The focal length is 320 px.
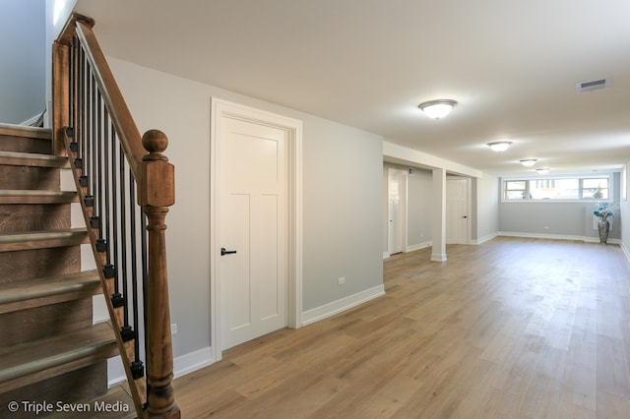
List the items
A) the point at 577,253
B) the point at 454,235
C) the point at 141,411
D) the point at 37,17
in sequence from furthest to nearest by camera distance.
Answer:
the point at 454,235, the point at 577,253, the point at 37,17, the point at 141,411

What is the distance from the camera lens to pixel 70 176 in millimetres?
2049

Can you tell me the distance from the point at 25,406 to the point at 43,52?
3546 millimetres

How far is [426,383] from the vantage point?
2.50m

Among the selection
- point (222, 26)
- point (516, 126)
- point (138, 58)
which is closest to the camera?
point (222, 26)

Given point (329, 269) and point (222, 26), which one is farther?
point (329, 269)

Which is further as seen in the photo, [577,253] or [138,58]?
[577,253]

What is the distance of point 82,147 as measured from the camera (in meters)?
1.91

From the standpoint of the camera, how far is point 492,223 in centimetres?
1208

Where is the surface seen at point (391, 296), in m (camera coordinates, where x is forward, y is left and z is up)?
(4.80, -1.13, -1.29)

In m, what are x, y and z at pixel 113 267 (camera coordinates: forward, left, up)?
(1.41, 0.88, -0.25)

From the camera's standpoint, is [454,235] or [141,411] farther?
[454,235]

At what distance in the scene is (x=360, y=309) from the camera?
13.9ft

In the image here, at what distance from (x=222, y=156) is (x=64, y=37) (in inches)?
52.8

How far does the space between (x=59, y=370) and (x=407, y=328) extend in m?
3.22

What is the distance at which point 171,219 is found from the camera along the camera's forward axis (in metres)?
2.55

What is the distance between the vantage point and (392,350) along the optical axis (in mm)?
3059

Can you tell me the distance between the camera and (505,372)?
104 inches

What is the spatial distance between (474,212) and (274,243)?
8.70 meters

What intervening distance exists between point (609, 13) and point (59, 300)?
300cm

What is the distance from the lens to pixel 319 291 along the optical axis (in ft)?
12.7

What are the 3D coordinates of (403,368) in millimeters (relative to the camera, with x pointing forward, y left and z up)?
(2730, -744, -1343)

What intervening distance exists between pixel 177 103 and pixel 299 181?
1.47m
